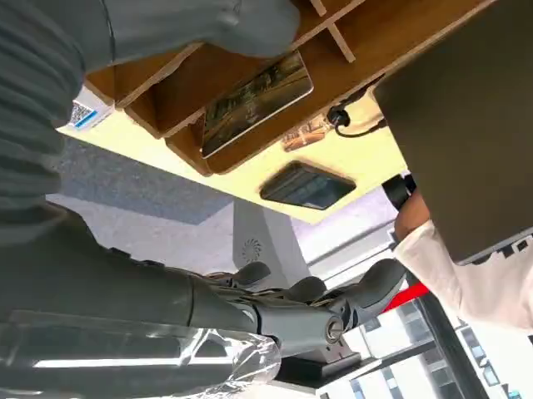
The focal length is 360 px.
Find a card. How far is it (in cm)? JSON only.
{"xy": [256, 100], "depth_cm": 15.4}
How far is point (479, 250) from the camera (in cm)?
21.1
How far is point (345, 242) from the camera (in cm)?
353.3
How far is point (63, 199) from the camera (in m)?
1.428
